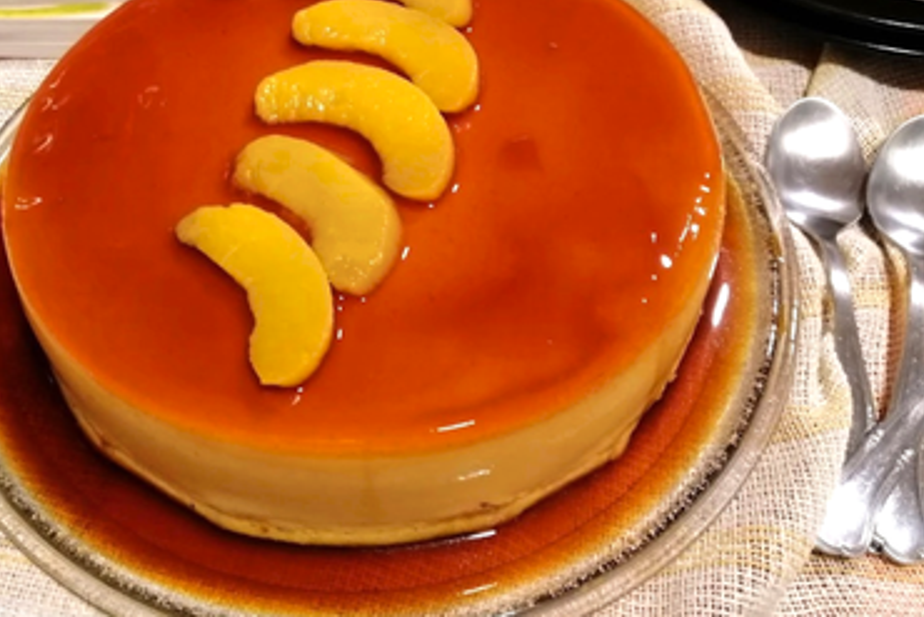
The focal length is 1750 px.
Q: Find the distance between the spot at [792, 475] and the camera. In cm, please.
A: about 52.6cm
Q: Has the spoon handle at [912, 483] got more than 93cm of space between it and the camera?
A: no
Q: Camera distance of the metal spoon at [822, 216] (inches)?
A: about 24.1in
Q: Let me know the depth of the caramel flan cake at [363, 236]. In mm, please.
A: about 498mm
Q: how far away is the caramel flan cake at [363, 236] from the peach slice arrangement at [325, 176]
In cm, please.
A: about 2.2cm
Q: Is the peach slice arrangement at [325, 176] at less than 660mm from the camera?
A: yes
